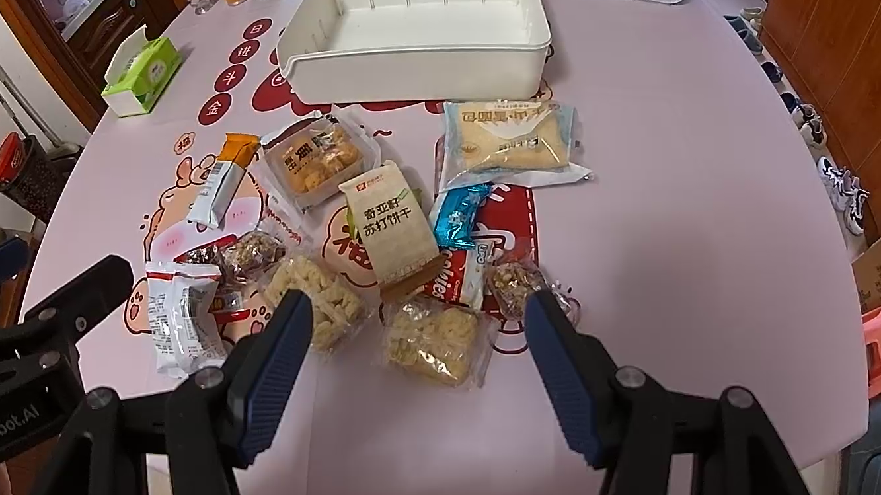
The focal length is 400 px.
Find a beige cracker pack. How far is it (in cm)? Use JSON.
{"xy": [393, 227], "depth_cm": 34.7}
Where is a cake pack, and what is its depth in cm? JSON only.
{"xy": [505, 139], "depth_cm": 38.0}
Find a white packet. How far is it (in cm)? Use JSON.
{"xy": [180, 324], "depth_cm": 29.6}
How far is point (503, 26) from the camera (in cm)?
53.9
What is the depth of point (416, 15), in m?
0.579
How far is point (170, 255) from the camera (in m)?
0.395
